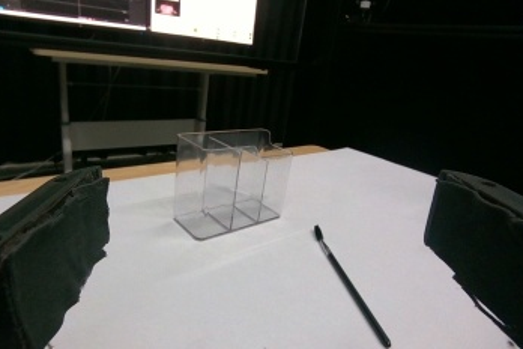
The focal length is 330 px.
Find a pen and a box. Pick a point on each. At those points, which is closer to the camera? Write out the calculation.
Pen: pixel (352, 286), depth ≈ 29.8 cm
Box: pixel (233, 182), depth ≈ 34.5 cm
Compare the depths: 29.8 < 34.5
Answer: pen
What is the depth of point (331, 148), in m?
1.677
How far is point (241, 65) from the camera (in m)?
1.446
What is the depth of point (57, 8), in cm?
138.5
